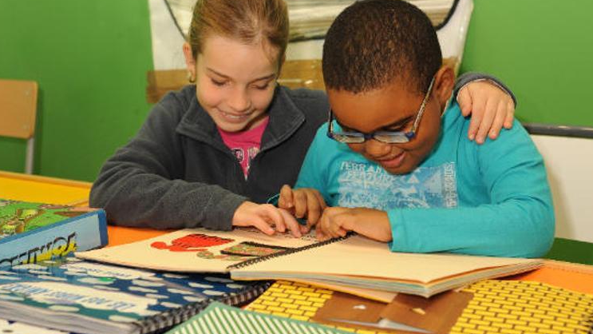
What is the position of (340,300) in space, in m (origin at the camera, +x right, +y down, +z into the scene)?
(0.04, 0.13, 0.73)

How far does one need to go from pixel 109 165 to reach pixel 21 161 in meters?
2.10

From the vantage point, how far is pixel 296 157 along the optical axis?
1.50 metres

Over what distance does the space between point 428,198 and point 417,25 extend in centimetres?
28

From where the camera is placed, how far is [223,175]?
149 cm

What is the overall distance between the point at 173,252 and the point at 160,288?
0.53ft

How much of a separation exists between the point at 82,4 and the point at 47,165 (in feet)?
2.35

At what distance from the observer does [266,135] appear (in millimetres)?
1453

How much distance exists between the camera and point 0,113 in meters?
2.91

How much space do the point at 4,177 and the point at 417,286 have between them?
1.14 metres

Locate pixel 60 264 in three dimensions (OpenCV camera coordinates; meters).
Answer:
(-0.29, 0.12, 0.90)

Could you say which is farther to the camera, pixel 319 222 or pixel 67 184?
pixel 67 184

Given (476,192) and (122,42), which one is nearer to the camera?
(476,192)

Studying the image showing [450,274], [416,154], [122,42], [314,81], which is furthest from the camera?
[122,42]

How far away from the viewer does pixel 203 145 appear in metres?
1.49

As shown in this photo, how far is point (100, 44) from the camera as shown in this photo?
9.42 ft

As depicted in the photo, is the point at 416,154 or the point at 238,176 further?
the point at 238,176

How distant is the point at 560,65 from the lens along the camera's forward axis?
2031 millimetres

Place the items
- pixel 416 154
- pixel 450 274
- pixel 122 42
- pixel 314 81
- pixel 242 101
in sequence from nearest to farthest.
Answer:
pixel 450 274 → pixel 416 154 → pixel 242 101 → pixel 314 81 → pixel 122 42

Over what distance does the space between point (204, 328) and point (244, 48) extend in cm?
74

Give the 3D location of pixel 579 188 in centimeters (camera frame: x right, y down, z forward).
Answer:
(59, 5, 153)

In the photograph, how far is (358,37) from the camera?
999 millimetres

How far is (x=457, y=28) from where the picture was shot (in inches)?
82.8
